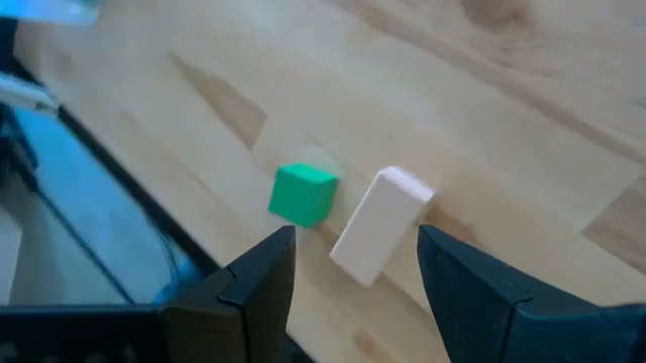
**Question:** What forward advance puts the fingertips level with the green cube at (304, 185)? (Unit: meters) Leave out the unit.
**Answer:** 0.085

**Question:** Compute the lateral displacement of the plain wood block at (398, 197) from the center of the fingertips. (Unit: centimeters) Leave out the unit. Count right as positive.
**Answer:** +2.4

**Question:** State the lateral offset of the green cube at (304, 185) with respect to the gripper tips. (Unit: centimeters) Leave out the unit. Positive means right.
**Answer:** -2.6

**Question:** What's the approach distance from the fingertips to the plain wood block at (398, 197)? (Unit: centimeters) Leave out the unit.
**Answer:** 5.9

